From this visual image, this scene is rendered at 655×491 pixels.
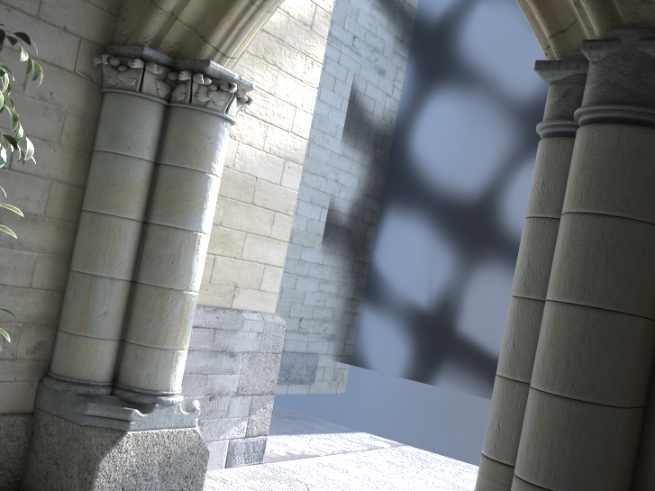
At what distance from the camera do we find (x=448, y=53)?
14.7 ft

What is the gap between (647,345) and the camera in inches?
79.8

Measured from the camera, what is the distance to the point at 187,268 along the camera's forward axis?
3.09 meters

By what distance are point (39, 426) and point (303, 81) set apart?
2.11 meters

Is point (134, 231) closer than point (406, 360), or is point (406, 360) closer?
point (134, 231)

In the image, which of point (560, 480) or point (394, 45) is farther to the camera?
point (394, 45)

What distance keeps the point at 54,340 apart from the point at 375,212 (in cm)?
206

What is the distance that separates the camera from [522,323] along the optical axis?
7.24 ft

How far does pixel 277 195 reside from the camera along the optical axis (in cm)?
408

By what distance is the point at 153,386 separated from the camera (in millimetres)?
3044

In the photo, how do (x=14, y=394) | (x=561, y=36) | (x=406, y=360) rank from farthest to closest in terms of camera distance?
(x=406, y=360) > (x=14, y=394) > (x=561, y=36)

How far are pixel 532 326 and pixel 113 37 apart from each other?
1993mm

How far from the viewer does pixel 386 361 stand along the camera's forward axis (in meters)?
9.24

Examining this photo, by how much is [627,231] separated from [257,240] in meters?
2.33

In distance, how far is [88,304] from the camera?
3011 millimetres

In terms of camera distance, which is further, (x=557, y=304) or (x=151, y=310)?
(x=151, y=310)

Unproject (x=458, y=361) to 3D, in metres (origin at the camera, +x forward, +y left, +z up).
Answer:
(4.16, -0.69, -0.61)

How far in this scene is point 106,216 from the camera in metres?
3.03

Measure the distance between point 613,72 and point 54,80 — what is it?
1979 millimetres

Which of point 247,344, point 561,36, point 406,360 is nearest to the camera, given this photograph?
point 561,36

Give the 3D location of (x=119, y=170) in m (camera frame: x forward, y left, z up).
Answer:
(3.04, 0.77, 0.28)

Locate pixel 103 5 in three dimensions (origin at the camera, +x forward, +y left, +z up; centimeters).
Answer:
(311, 85, 91)

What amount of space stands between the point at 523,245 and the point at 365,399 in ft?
23.9
